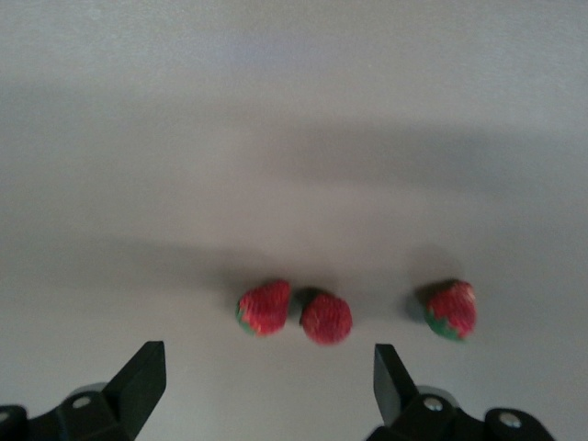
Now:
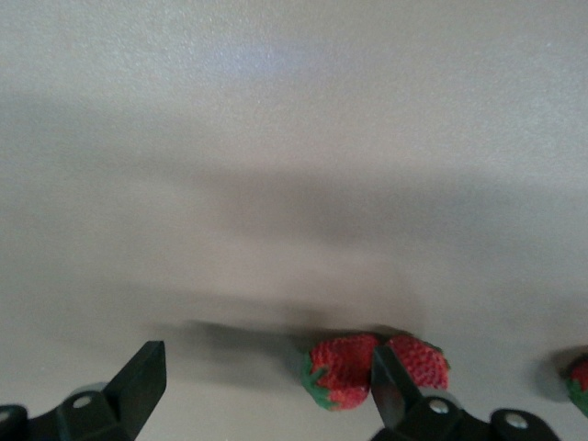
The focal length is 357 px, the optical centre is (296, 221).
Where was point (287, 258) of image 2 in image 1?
[204, 234]
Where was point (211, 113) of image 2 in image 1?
[132, 136]
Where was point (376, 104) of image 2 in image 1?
[249, 119]
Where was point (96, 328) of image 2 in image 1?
[78, 294]
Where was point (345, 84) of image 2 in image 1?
[224, 107]
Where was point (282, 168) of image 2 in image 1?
[190, 171]
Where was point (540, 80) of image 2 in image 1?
[367, 91]
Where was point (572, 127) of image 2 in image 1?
[397, 123]
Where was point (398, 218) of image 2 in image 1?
[280, 199]
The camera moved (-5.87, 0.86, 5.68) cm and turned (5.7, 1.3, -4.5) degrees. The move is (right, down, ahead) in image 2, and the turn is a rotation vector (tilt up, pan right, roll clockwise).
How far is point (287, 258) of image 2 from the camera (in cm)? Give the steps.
Match in image 1: (204, 234)
Lens distortion: small
Corrected for the turn = (204, 234) rotated by (-5.7, -1.3, 4.5) degrees = (192, 262)
Shift in x = 192 - 287 = -95 px
Pixels from centre = 192 - 296 = -104 px
Depth = (focal length * move right - pixels from centre * move ahead) / shift = (357 * (-5.87) - (-104) * 5.68) / (-95) = (-2095.59 - (-590.72)) / (-95) = -1504.87 / (-95) = 15.8 cm
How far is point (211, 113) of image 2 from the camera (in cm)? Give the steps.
Match in image 1: (132, 136)
Lens distortion: small
Corrected for the turn = (132, 136) rotated by (-5.7, -1.3, 4.5) degrees = (131, 159)
Shift in x = 131 - 211 = -80 px
Pixels from centre = 131 - 296 = -165 px
Depth = (focal length * move right - pixels from centre * move ahead) / shift = (357 * (-5.87) - (-165) * 5.68) / (-80) = (-2095.59 - (-937.2)) / (-80) = -1158.39 / (-80) = 14.5 cm
